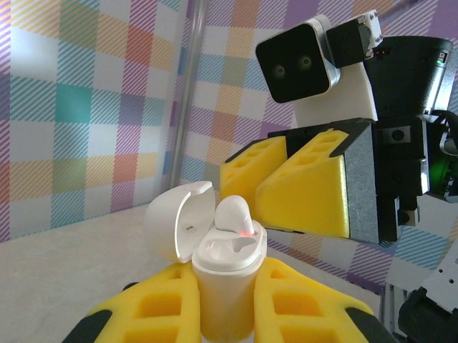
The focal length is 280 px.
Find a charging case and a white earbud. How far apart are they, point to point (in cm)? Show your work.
Charging case: pixel (182, 234), depth ≈ 9.3 cm
White earbud: pixel (232, 217), depth ≈ 9.7 cm
Gap in the image plane ≈ 1.8 cm
Depth gap = 9.7 - 9.3 = 0.4 cm
Straight-line distance = sqrt(gap in the image plane^2 + depth gap^2) = sqrt(1.8^2 + 0.4^2) = 1.8 cm
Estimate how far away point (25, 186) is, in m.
0.616
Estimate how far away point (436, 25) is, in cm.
62.1
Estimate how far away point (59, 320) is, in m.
0.426
